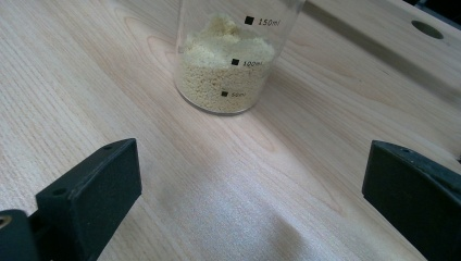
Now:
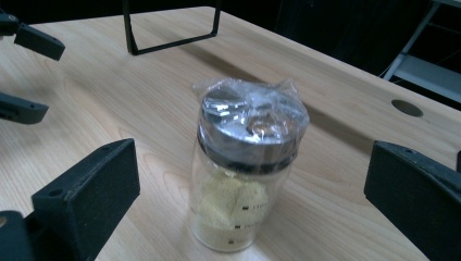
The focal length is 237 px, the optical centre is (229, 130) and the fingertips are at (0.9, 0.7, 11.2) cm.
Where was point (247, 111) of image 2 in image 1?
out of view
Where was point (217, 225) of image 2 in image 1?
[210, 65]
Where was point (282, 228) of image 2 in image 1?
[282, 105]
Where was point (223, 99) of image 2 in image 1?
out of view
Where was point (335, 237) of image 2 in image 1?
[340, 121]
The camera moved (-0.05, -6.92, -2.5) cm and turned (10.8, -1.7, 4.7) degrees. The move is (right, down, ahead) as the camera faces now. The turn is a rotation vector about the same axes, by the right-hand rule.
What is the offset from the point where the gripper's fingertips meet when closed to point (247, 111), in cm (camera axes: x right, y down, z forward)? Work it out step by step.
In image 1: out of view, so can't triangulate
Estimated depth ≈ 11.5 cm
Right of the camera = (x - centre x) * depth / focal length = (247 - 229) * 11.5 / 237 = 0.9 cm
Down from the camera = (y - centre y) * depth / focal length = (111 - 130) * 11.5 / 237 = -0.9 cm
From the fingertips = (right, down, depth) - fingertips = (0.9, -0.9, 11.5) - (0.9, 0.7, 11.2) = (0.0, -1.6, 0.3) cm
Between the fingers? maybe
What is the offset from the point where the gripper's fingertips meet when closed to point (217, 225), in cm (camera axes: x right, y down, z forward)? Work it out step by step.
In image 1: (210, 65)
Lens distortion: small
Without the rotation = (210, 65) rotated by (-10.8, 1.7, -4.7) degrees = (214, 113)
Disparity in y = 113 - 225 = -112 px
Pixels from centre = 113 - 130 = -17 px
Depth = (focal length * move down - pixels from centre * move ahead) / disparity = (237 * (-6.92) - (-17) * (-2.5)) / (-112) = (-1640.04 - 42.5) / (-112) = -1682.54 / (-112) = 15.0 cm
Right of the camera = (x - centre x) * depth / focal length = (217 - 229) * 15.0 / 237 = -0.8 cm
Down from the camera = (y - centre y) * depth / focal length = (225 - 130) * 15.0 / 237 = 6.0 cm
From the fingertips = (right, down, depth) - fingertips = (-0.8, 6.0, 15.0) - (0.9, 0.7, 11.2) = (-1.7, 5.3, 3.8) cm
Between the fingers? no
